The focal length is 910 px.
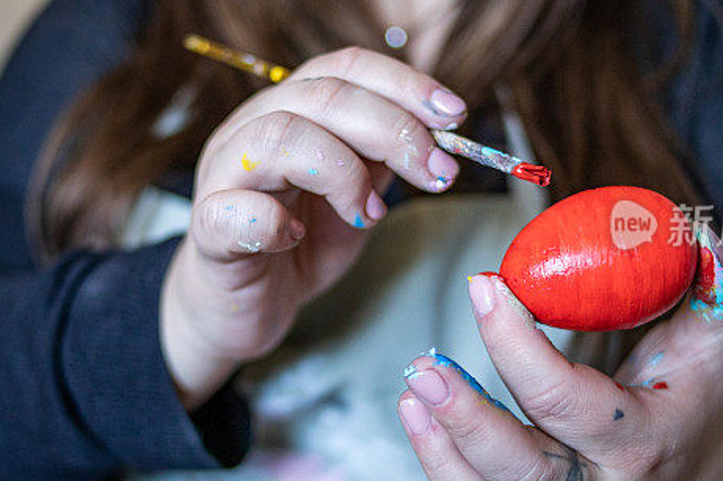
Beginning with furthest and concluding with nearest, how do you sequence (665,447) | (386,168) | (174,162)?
(174,162) → (386,168) → (665,447)

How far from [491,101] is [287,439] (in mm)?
216

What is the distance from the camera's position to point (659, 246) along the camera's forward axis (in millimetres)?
235

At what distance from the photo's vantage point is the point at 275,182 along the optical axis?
29 centimetres

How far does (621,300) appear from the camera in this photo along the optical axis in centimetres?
24

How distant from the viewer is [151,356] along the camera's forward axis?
0.39m

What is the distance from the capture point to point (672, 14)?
418mm

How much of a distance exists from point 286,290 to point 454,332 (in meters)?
0.08

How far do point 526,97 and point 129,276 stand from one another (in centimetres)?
19

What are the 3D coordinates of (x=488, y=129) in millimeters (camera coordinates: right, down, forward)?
(50, -44, 357)

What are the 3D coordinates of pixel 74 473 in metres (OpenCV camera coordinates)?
(-0.14, 0.11, 0.44)

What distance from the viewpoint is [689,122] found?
366 millimetres

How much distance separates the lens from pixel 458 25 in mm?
438

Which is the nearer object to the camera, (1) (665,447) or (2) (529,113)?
(1) (665,447)

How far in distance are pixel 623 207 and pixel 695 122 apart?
15 centimetres

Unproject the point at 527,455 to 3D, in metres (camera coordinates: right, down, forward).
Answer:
(0.04, 0.06, 0.24)

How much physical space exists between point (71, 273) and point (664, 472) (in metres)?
0.29

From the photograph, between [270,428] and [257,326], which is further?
[270,428]

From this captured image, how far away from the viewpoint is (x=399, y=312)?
1.41 ft

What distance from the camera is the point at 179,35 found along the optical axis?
530 millimetres

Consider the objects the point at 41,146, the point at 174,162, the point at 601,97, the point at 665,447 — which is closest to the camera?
the point at 665,447

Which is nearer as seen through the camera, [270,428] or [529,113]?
[529,113]

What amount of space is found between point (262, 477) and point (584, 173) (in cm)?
26
